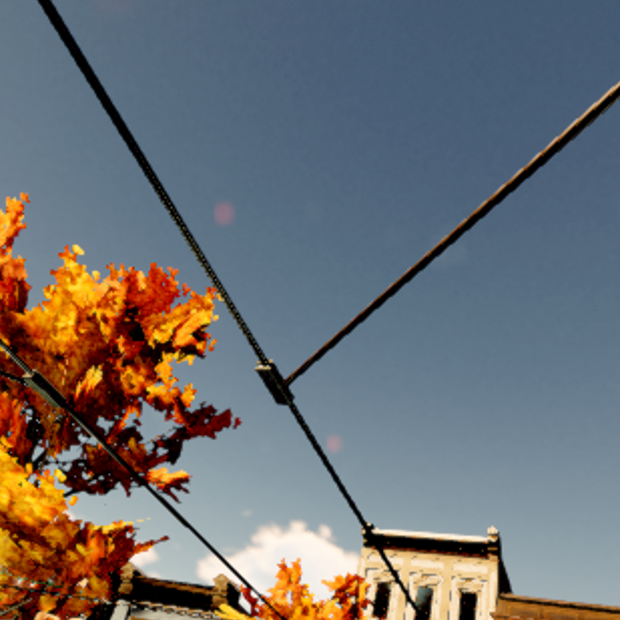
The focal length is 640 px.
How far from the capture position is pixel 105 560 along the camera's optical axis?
7.32m

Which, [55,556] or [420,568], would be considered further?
[420,568]

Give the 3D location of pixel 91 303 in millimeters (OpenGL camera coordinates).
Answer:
(-2813, 44, -8109)

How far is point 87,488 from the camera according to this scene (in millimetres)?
8151

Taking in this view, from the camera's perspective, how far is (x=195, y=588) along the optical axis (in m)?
26.3

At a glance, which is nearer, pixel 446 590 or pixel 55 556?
pixel 55 556

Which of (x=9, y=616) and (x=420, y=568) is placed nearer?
(x=9, y=616)

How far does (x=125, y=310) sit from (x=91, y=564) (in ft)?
11.1

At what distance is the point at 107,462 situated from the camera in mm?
7998

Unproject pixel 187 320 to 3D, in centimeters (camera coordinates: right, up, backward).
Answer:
(-197, -20, -1011)

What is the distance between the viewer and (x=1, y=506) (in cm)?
692

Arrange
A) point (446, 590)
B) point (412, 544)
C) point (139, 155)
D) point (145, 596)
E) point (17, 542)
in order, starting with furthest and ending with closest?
point (145, 596) → point (412, 544) → point (446, 590) → point (17, 542) → point (139, 155)

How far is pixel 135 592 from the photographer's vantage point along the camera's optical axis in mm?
27521

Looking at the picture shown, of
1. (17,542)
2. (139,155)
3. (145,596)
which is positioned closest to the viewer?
(139,155)

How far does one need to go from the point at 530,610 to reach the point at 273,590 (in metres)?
9.04

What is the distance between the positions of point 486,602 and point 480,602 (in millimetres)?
280

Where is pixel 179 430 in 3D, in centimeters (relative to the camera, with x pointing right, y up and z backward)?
(-200, -186, -958)

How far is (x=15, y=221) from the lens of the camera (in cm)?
893

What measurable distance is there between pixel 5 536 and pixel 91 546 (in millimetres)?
1063

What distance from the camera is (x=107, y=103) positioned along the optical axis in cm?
181

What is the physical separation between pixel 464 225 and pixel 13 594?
25.9 ft

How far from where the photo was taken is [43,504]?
22.2 ft

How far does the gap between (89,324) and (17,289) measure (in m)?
1.74
